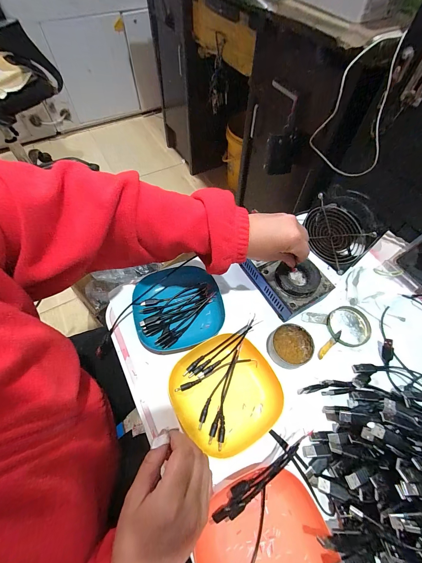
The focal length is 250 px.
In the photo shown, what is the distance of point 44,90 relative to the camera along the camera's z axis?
92.3 cm

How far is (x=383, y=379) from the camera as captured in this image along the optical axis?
376 mm

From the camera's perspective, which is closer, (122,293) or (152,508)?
(152,508)

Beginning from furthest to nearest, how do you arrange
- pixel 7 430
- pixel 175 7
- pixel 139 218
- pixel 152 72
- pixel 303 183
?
pixel 152 72 → pixel 175 7 → pixel 303 183 → pixel 139 218 → pixel 7 430

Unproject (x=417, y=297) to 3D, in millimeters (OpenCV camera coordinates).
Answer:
(370, 28, 445)

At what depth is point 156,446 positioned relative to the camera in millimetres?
251

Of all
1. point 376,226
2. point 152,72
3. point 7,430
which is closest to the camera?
point 7,430

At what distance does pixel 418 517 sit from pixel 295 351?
0.660 ft

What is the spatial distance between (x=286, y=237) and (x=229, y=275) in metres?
0.159

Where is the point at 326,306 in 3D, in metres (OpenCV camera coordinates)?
(0.202, 0.043, 0.436)

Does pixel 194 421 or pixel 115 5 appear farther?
pixel 115 5

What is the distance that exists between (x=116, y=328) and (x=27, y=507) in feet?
0.753

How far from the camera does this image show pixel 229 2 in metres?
0.665

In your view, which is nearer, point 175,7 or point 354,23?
point 354,23

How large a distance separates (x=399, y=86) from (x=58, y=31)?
158.7 cm

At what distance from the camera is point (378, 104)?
0.461 meters

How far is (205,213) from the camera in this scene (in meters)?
0.320

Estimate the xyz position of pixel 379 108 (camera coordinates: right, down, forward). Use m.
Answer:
(0.313, -0.322, 0.463)

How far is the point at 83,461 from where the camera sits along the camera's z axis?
10.16 inches

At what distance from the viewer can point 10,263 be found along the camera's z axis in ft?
0.838

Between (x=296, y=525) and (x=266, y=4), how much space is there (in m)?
0.863

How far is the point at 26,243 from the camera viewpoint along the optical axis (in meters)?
0.255

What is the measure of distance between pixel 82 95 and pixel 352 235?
5.768 feet
